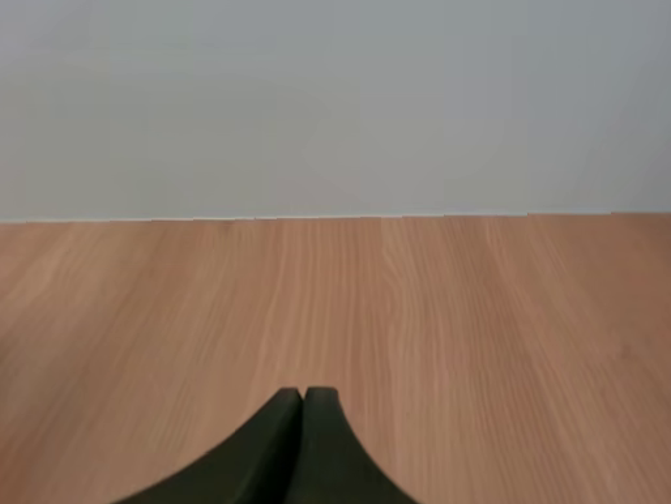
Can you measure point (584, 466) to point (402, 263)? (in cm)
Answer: Close to 18.8 centimeters.
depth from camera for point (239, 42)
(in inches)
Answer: About 14.2 inches.
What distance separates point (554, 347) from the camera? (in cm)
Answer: That's 29.8 centimeters.
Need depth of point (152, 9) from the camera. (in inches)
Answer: Roughly 13.9 inches from the viewpoint.
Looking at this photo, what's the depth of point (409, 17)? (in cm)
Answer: The camera is 34.8 centimeters from point (409, 17).
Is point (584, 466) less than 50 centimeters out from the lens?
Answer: Yes
